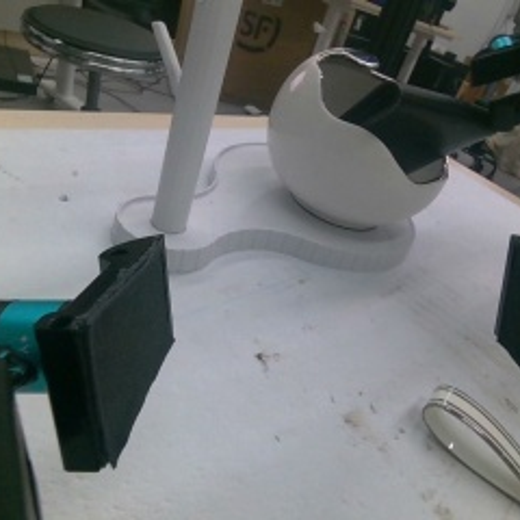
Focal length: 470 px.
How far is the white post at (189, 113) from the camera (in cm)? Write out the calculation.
Physical span ≈ 1.9 cm
Edges: (174, 111), (213, 118)
Apparent span = √((213 − 174)² + (118 − 111)²) = 40 px
Depth = focal length × physical span / apparent span = 470 × 1.9 / 40 = 22.3 cm
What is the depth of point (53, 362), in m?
0.068
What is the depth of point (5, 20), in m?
1.518
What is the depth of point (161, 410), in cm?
18.6
